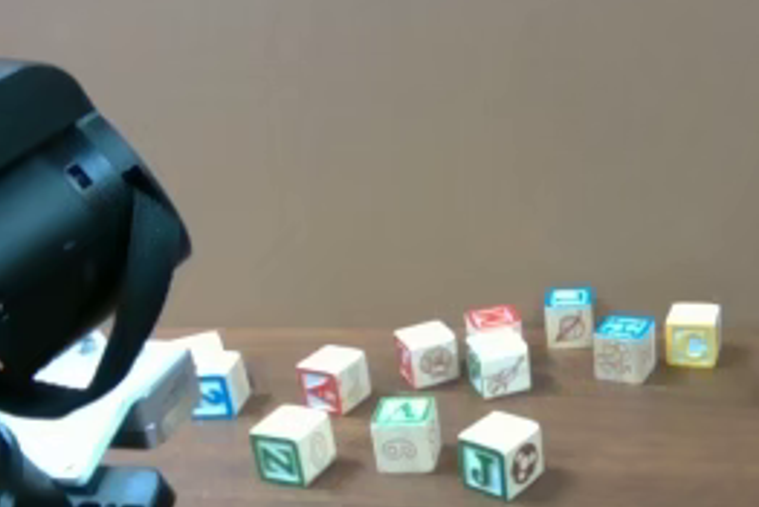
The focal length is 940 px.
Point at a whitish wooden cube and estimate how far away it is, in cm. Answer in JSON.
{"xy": [499, 444], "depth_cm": 45.6}
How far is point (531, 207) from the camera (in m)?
0.619
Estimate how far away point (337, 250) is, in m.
0.660
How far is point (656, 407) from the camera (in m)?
0.534
